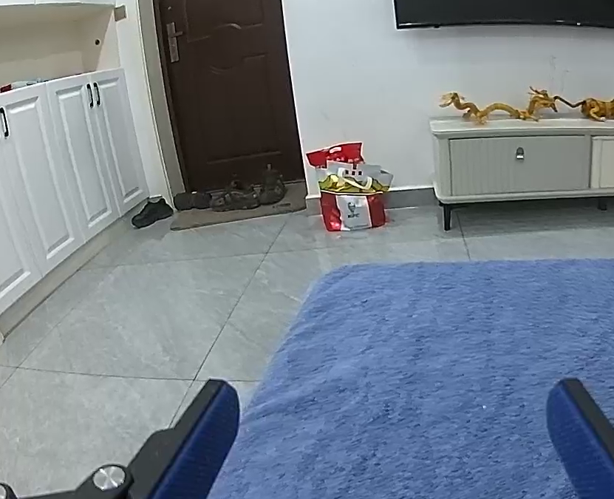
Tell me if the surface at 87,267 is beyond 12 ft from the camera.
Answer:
no
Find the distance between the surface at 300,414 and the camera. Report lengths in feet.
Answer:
approx. 1.1 ft
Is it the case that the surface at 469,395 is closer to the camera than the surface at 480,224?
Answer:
yes
